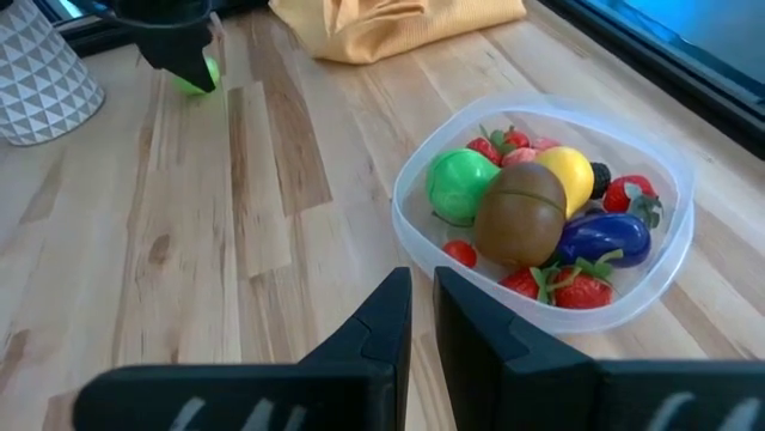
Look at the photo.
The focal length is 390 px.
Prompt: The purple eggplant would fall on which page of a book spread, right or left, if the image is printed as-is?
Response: Right

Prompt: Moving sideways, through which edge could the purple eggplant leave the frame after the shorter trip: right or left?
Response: Right

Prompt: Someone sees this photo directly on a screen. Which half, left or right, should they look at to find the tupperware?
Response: Right

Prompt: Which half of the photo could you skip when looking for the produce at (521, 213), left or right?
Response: Left

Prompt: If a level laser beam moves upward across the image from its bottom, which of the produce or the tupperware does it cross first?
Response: The produce

